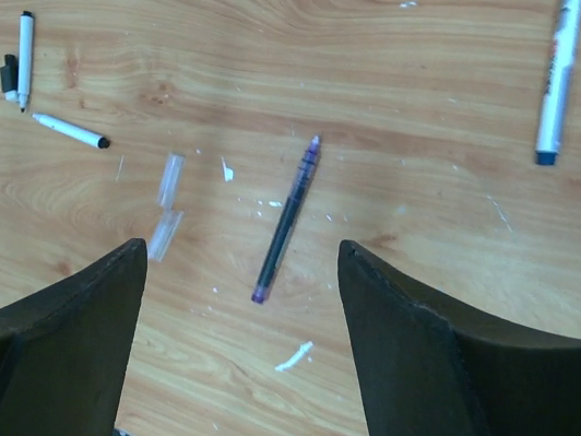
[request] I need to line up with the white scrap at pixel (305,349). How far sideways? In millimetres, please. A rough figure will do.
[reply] 48 millimeters to the right
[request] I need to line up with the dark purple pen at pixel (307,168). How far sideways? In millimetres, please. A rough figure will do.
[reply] 48 millimeters to the right
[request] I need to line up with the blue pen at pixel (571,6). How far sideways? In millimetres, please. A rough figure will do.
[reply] 181 millimeters to the right
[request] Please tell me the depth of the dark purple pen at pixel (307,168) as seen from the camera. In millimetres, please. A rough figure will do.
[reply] around 281 millimeters
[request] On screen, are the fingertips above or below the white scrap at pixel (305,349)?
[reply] above
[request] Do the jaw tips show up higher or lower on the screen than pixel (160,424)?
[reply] higher
